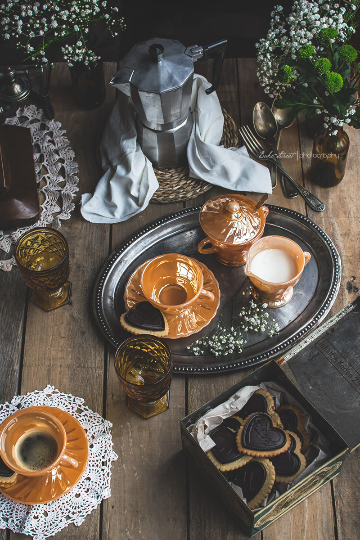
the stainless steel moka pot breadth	0.19m
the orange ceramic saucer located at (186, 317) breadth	0.14m
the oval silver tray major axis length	0.38m
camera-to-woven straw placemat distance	1.28m
